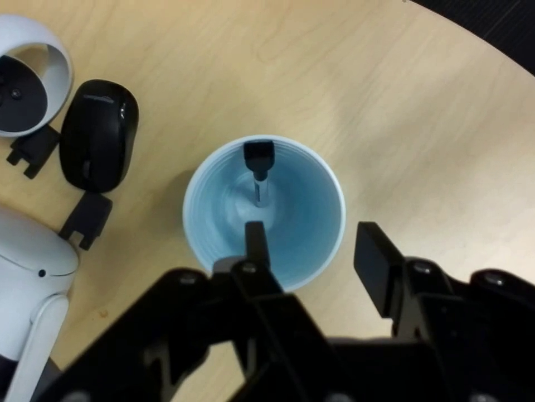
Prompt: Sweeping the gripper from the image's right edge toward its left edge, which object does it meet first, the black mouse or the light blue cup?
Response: the light blue cup

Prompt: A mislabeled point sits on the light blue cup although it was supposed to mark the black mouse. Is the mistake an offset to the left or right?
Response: right

